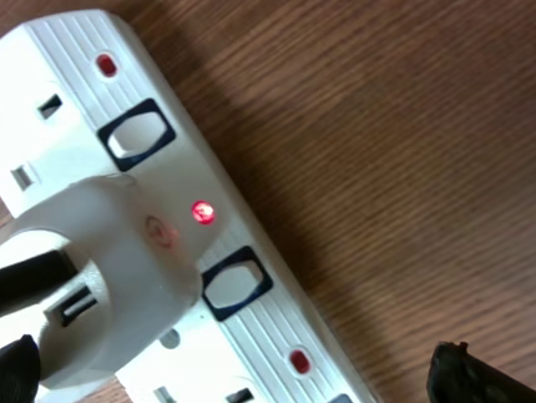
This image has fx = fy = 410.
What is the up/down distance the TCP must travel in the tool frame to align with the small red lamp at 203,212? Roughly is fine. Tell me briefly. The small red lamp at 203,212 is 0.02 m up.
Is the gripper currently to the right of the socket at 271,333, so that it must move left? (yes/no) no
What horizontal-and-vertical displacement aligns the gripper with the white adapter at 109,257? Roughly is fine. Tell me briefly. Move 0.03 m left and 0.02 m up.
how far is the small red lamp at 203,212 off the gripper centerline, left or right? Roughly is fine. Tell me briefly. For the small red lamp at 203,212: 0.01 m left.
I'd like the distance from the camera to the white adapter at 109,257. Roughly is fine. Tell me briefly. Approximately 0.09 m.
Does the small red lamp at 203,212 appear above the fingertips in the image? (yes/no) Yes.
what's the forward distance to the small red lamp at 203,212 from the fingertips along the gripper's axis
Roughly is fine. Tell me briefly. Approximately 0.04 m.
